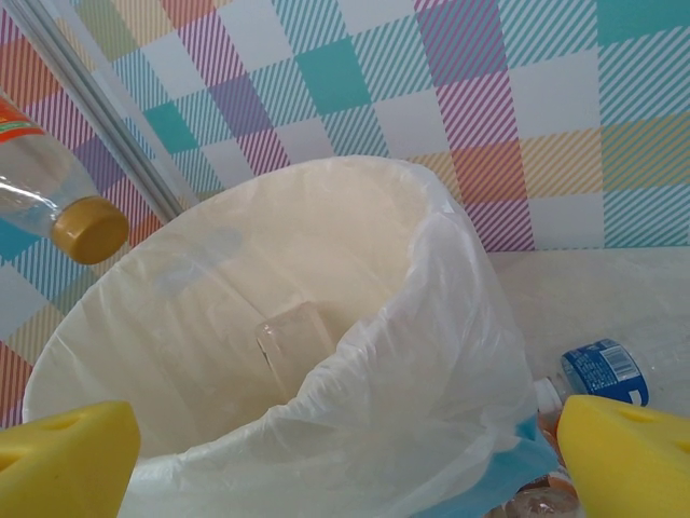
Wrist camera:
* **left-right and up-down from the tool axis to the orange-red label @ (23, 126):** left: 19.4 cm, then up: 3.3 cm
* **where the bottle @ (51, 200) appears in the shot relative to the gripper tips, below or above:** above
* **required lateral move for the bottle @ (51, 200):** left
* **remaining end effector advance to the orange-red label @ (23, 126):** 19.5 cm
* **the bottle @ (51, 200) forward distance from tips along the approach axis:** 16.2 cm
